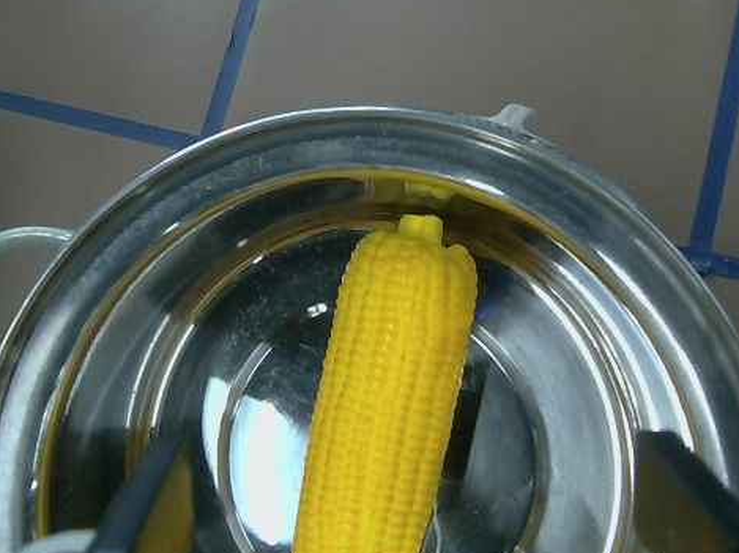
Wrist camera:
Ignoring sideways offset, the pot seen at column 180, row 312 is ahead of the fingertips along the tool axis by 10.7 centimeters.
The sideways correction needed to align the end effector with the pot is 7.5 centimeters left.
